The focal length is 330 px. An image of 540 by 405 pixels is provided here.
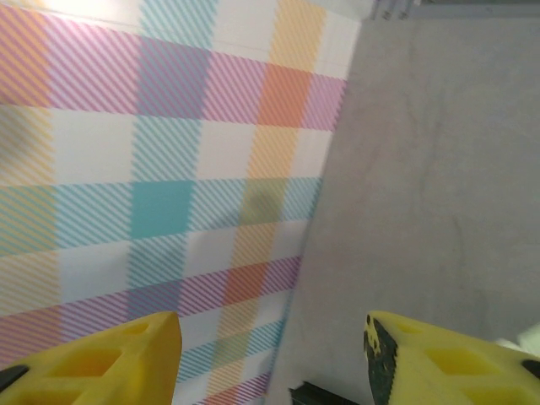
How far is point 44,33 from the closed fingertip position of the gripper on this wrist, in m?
0.38

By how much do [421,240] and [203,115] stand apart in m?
0.35

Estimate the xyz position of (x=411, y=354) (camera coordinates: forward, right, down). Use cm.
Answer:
(6.6, 2.9, 3.0)

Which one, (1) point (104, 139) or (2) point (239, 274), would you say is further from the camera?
(2) point (239, 274)

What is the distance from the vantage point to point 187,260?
21.21 inches

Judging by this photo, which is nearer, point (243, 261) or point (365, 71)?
point (365, 71)

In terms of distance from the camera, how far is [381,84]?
51.1 cm

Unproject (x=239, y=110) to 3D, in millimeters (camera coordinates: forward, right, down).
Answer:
(476, -39, -133)

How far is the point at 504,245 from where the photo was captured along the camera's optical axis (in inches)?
15.42

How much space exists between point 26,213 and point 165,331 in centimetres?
39.0

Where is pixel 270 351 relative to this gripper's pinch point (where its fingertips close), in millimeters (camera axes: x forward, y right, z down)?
(701, 9, 320)

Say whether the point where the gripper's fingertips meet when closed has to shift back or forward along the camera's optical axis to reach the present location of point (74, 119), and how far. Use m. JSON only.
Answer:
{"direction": "forward", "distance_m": 0.274}

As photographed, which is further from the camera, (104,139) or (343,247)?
(343,247)

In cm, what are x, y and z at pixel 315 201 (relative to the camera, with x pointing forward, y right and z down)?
(64.4, 9.7, -0.5)

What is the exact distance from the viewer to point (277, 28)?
45.5 centimetres

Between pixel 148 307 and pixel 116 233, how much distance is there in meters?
0.15

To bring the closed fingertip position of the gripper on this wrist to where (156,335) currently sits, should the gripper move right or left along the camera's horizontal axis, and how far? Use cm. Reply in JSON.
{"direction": "left", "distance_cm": 2.7}

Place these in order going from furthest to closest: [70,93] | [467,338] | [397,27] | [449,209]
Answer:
[397,27]
[449,209]
[70,93]
[467,338]

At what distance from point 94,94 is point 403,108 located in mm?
411

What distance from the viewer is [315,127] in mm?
570

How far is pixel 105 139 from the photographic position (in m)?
0.39

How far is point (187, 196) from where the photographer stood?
488 mm

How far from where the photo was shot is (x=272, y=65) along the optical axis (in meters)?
0.47

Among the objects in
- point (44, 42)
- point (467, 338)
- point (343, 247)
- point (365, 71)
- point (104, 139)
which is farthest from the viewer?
point (343, 247)

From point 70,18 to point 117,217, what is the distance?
0.23 m

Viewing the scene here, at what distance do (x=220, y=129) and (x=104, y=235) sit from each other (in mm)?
215

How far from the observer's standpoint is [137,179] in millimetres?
435
